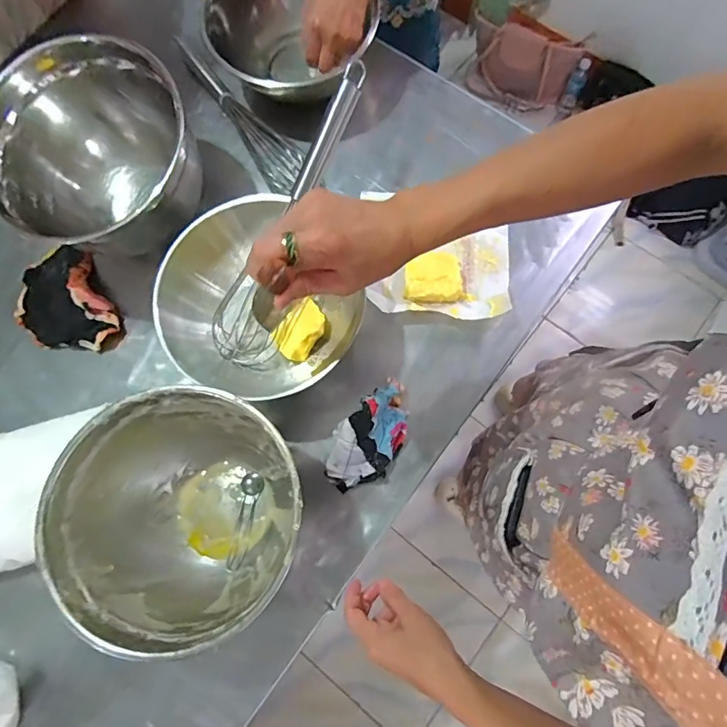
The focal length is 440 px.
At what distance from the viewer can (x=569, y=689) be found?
18.8 centimetres

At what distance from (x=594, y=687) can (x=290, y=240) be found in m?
0.291

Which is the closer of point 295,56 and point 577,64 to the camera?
point 295,56

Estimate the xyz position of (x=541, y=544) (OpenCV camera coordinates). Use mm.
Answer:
(166, 169, 385)

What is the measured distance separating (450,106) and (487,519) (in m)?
0.597

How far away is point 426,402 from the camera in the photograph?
0.574 meters

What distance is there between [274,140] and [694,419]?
0.665 metres

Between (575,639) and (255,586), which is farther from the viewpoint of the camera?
(255,586)

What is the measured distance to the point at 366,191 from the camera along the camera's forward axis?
64.9 cm

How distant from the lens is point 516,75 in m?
1.542

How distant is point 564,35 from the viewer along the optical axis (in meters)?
1.628

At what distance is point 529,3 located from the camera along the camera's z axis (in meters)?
1.560

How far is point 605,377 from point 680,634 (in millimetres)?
272

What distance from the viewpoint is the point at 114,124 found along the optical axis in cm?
60.4

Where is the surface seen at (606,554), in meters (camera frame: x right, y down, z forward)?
(0.126, 0.100, 0.212)

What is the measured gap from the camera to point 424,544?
3.995ft

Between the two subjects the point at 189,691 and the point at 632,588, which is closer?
the point at 632,588

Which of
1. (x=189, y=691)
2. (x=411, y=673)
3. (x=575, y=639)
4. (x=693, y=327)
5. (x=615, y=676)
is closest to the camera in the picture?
(x=615, y=676)

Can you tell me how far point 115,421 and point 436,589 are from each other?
1.004 m

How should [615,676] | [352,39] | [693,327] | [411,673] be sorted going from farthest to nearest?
[693,327] > [352,39] > [411,673] > [615,676]

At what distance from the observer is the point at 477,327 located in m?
0.593

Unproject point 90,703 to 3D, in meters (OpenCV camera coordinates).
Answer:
(-0.313, 0.393, 0.504)

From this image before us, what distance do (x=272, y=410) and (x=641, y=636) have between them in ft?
1.525
